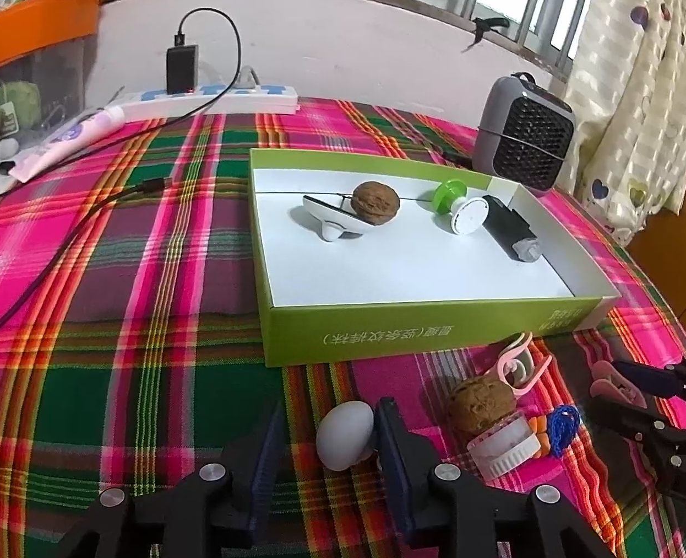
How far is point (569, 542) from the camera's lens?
0.04 metres

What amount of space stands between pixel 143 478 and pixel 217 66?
584mm

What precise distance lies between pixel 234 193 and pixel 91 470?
0.636 ft

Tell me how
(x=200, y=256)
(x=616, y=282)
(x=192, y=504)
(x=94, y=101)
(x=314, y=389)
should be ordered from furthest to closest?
(x=94, y=101) > (x=616, y=282) > (x=200, y=256) > (x=314, y=389) > (x=192, y=504)

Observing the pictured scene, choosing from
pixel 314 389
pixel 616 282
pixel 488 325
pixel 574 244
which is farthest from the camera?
pixel 616 282

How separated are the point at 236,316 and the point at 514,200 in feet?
0.89

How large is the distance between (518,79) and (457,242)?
0.22m

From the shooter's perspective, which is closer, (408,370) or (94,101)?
(408,370)

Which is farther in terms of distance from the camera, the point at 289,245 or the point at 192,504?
the point at 289,245

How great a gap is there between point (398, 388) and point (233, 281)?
0.10m

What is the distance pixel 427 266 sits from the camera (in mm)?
208

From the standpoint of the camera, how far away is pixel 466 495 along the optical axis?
6.0cm

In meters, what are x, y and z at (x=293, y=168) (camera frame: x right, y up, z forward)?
(-0.033, 0.077, 0.225)

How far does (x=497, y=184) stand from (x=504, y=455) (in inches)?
9.61

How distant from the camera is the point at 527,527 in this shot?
0.05 m

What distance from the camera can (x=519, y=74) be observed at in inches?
12.52

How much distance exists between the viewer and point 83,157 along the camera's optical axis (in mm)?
252

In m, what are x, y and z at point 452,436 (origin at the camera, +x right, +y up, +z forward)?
(0.047, -0.065, 0.127)

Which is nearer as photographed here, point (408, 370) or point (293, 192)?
point (408, 370)

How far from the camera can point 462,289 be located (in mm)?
200

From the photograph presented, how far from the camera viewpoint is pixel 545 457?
124 mm

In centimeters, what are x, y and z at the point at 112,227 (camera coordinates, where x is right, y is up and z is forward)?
(-14.9, 3.8, 18.3)

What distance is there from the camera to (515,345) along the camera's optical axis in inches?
6.10
